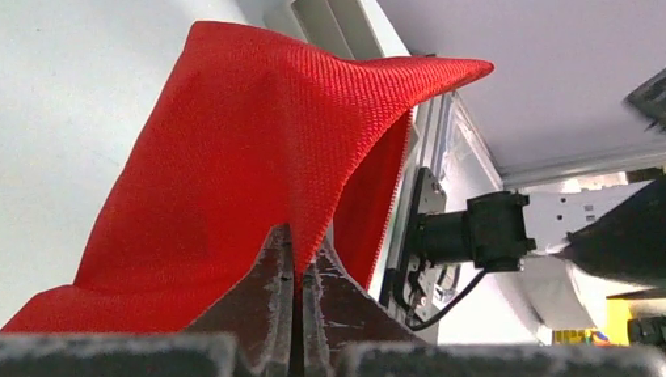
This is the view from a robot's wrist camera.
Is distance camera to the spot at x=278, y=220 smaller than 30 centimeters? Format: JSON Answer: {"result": true}
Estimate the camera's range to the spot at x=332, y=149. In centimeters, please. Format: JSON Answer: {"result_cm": 12.1}
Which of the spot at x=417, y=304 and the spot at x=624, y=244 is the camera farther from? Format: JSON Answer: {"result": "spot at x=417, y=304"}
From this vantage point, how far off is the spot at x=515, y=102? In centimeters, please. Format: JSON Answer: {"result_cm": 91.7}
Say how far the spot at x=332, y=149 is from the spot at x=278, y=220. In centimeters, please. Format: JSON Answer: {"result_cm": 3.0}
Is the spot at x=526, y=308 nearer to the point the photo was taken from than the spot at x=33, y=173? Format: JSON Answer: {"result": false}
